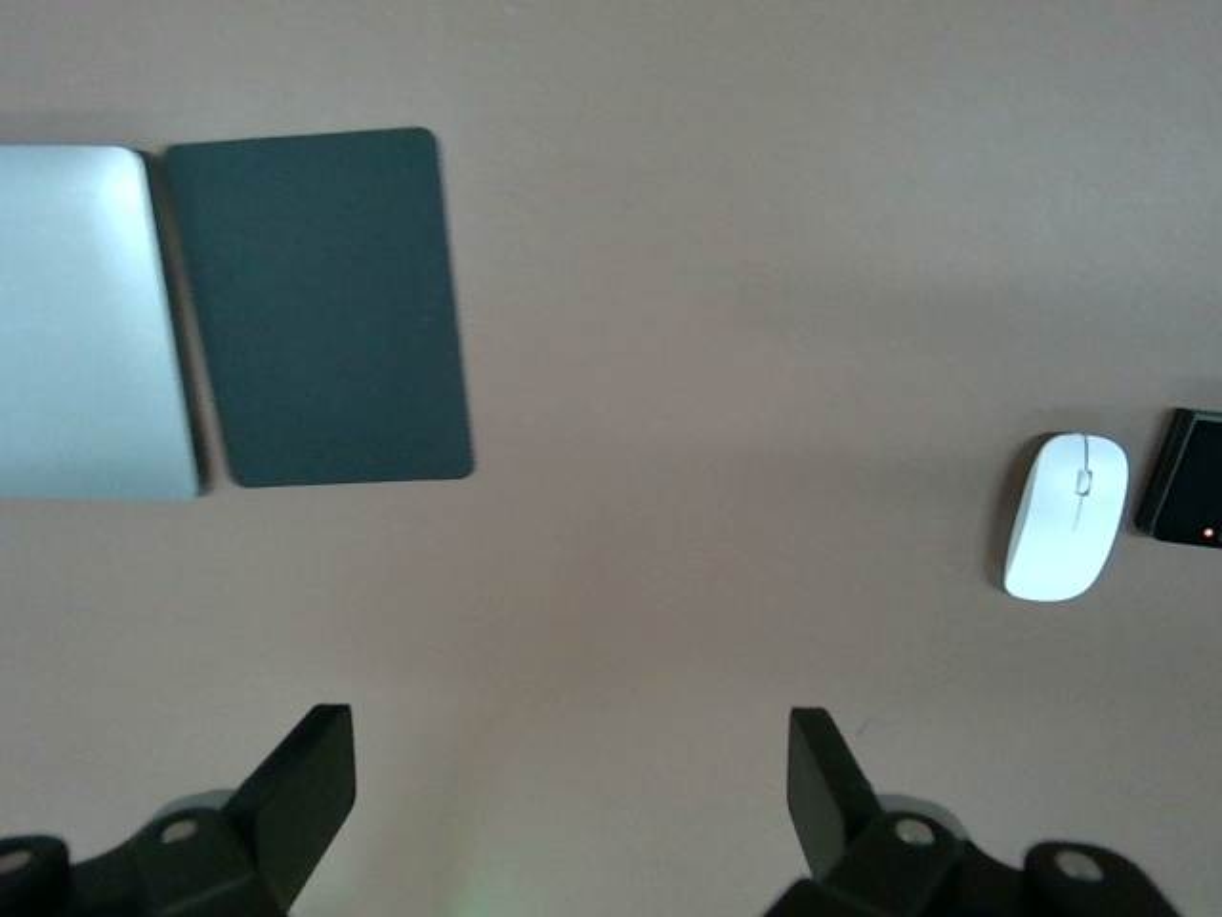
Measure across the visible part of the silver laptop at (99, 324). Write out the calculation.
Real size ~ 21.5 cm
Edges: (99, 148), (99, 497)
Size in the image = 497 - 148 = 349 px
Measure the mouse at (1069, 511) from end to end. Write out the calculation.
Real size ~ 11.0 cm
Edges: (1047, 601), (1088, 436)
Size in the image = sqrt((1088 - 1047)**2 + (601 - 436)**2) = 170 px
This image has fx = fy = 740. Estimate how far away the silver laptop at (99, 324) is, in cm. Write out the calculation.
Depth = focal length * real size / size in the image = 740 * 21.5 / 349 = 45.6 cm
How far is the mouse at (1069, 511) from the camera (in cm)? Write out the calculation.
Depth = focal length * real size / size in the image = 740 * 11.0 / 170 = 47.9 cm
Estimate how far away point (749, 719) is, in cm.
52.7
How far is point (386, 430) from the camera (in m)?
0.467
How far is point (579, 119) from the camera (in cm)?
41.1
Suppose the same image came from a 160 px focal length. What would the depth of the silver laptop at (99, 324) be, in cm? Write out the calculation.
Depth = focal length * real size / size in the image = 160 * 21.5 / 349 = 9.9 cm
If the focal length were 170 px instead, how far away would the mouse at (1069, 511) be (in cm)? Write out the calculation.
Depth = focal length * real size / size in the image = 170 * 11.0 / 170 = 11.0 cm
